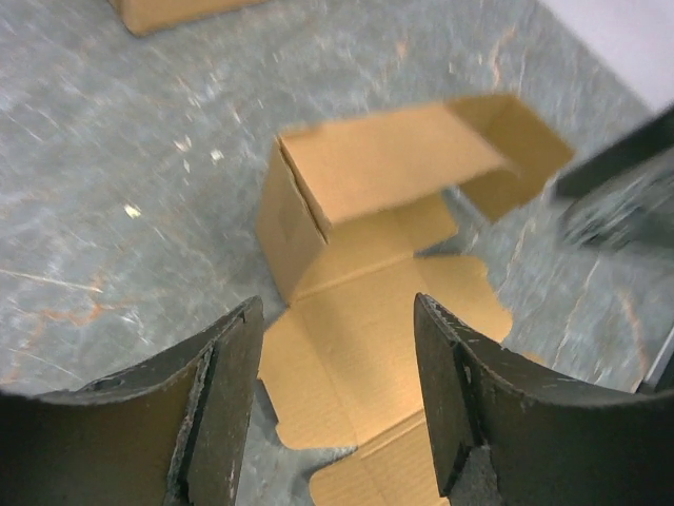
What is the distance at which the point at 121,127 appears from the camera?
11.39 inches

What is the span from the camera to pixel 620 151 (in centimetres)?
19.5

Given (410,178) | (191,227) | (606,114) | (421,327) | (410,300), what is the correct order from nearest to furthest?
(421,327)
(410,178)
(191,227)
(410,300)
(606,114)

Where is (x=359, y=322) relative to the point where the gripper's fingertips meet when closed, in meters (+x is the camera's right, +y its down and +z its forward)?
(0.013, 0.027, 0.136)

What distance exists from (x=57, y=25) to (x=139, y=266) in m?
0.203

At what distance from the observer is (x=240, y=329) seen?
115 millimetres

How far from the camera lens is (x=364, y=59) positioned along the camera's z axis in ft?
1.284

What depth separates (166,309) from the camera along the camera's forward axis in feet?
0.826

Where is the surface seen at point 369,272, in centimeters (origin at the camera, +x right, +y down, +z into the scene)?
(1.9, 1.4, 30.3)

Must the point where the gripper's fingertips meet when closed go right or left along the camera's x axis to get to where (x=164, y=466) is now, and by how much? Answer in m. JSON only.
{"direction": "left", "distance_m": 0.027}

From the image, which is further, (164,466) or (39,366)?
(39,366)

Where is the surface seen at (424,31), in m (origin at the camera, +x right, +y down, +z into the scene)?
(0.087, -0.238, 0.438)

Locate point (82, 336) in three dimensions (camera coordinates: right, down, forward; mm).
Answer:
(-148, 47, 232)

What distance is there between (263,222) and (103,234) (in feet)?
0.331

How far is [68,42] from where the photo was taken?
0.992 feet

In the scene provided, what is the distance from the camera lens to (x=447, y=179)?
209 mm

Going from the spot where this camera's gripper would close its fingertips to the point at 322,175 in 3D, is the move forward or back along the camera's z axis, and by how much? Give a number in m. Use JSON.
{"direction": "forward", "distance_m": 0.049}

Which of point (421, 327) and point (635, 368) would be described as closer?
point (421, 327)

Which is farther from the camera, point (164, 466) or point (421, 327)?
point (421, 327)

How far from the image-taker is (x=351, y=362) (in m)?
0.272

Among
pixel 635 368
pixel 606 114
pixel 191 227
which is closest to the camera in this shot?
pixel 191 227

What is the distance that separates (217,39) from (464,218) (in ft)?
0.849

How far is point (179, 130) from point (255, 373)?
0.760ft

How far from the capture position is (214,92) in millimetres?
325

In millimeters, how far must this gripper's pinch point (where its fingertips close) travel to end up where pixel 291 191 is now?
78

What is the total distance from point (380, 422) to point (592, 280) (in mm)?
242
